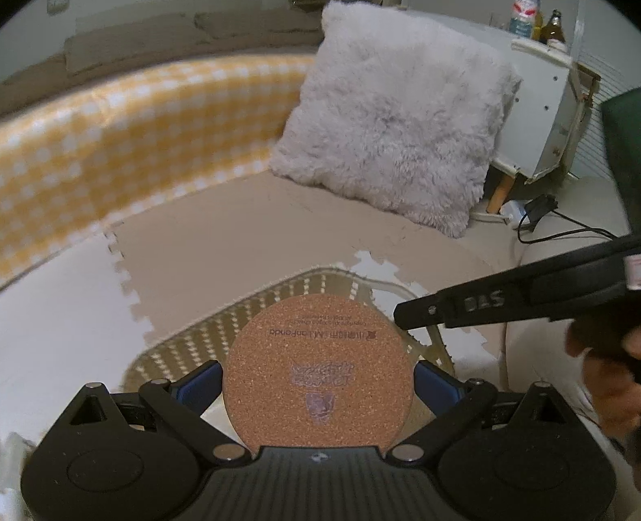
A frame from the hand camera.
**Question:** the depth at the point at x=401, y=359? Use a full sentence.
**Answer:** From the lens, the point at x=401, y=359 is about 12.7 cm away.

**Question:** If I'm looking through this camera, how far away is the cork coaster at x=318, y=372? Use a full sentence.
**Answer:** The z-distance from the camera to the cork coaster at x=318, y=372 is 12.3 cm.

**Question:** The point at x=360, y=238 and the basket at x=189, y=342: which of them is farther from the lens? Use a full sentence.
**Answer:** Of the pair the point at x=360, y=238 and the basket at x=189, y=342, the one farther out is the point at x=360, y=238.

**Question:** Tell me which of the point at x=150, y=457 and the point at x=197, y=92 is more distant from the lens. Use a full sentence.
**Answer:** From the camera's viewpoint, the farther of the point at x=150, y=457 and the point at x=197, y=92 is the point at x=197, y=92.

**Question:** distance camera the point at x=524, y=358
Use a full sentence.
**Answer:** Looking through the camera, the point at x=524, y=358 is about 24.4 cm away.

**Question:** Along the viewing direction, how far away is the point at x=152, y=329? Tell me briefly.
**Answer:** The camera depth at the point at x=152, y=329 is 27.9 cm.

